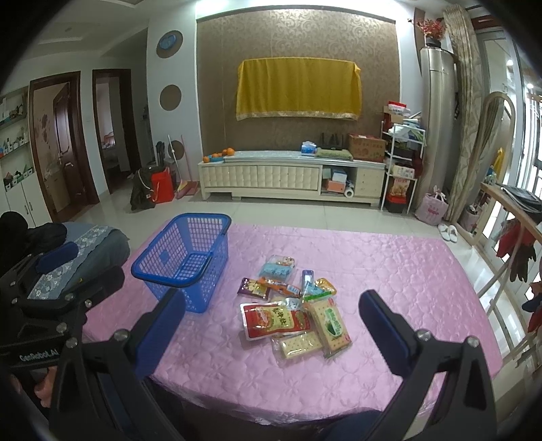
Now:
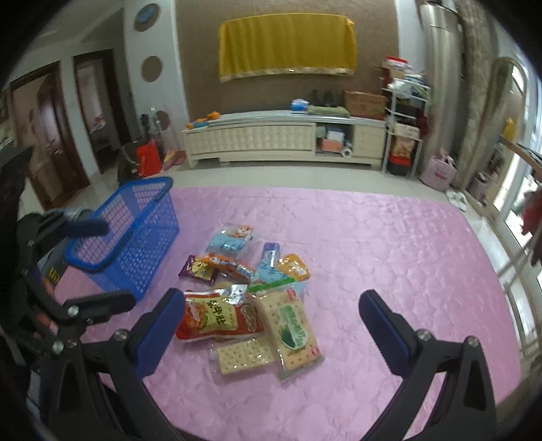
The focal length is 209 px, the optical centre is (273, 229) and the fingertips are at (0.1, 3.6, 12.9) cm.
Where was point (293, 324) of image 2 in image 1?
[333, 320]
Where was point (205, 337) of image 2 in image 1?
[269, 335]
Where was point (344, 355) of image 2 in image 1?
[364, 342]
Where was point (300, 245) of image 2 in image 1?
[327, 272]
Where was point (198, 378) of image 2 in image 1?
[265, 366]
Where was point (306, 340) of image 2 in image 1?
[341, 330]
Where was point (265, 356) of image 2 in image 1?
[315, 344]
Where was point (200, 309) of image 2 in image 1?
[267, 314]
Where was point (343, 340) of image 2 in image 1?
[362, 333]
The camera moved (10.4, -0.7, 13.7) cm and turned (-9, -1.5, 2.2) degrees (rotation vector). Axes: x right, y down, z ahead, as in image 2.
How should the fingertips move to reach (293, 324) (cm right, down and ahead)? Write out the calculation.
In image 1: (333, 320)
Lens distortion: too large to triangulate
Estimated depth ≈ 24.4 cm
Right of the camera ≈ 2.6 cm
Down from the camera ≈ 12.0 cm
Offset = (right, down, depth) - fingertips = (2.6, 12.0, 24.4) - (0.1, 3.6, 12.9) = (2.5, 8.4, 11.5) cm
Between the fingers? no
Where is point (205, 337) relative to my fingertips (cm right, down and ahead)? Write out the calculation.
In image 1: (269, 335)
Lens distortion: too large to triangulate
Estimated depth ≈ 25.1 cm
Right of the camera ≈ -9.4 cm
Down from the camera ≈ 15.0 cm
Offset = (right, down, depth) - fingertips = (-9.4, 15.0, 25.1) - (0.1, 3.6, 12.9) = (-9.5, 11.4, 12.2) cm
Between the fingers? no
